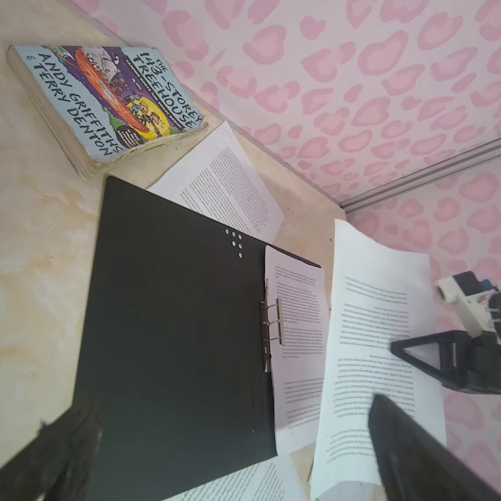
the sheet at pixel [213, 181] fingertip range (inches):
15.2
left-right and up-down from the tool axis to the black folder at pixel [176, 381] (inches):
left by 2.4; down by 7.0
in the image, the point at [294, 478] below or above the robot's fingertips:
below
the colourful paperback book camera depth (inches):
12.6
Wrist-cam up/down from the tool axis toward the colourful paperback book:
up
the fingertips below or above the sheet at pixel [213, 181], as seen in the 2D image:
below
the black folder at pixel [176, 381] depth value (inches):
12.4
